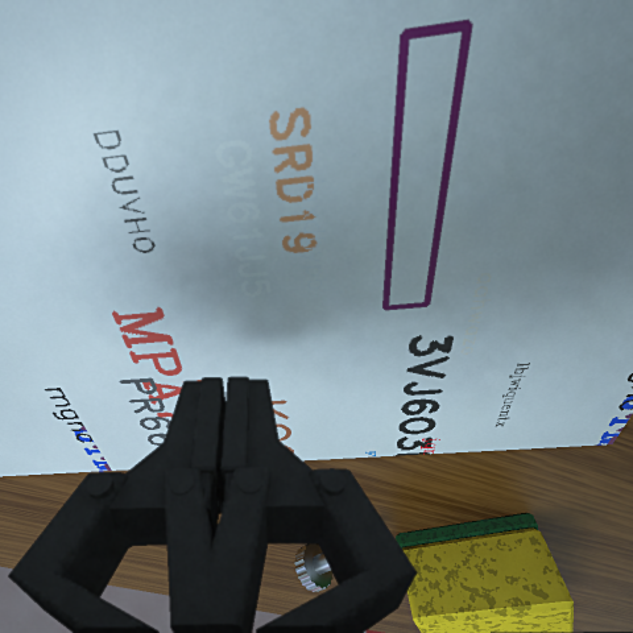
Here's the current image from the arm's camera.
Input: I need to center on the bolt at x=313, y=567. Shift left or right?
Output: right
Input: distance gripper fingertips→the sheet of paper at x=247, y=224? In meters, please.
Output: 0.043
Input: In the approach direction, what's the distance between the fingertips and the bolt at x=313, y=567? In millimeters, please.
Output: 10
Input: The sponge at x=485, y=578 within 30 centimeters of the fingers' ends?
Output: yes
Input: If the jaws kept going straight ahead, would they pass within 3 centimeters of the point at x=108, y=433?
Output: no
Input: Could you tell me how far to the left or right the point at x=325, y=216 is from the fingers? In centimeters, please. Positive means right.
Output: 2.3
